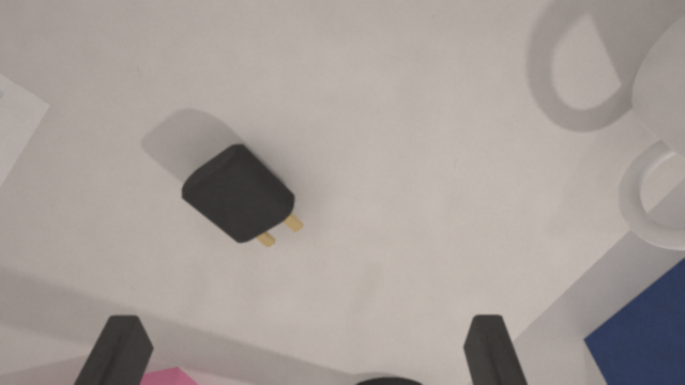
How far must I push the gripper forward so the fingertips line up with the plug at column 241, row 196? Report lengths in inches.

Approximately 3.5 in.

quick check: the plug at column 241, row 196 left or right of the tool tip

Left.

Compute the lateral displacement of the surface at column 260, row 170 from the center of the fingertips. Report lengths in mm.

31 mm left.

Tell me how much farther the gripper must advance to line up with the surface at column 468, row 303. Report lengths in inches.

Approximately 4.6 in.

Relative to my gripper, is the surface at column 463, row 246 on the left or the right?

Right.

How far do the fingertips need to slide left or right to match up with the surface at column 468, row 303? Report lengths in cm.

10.9 cm right.

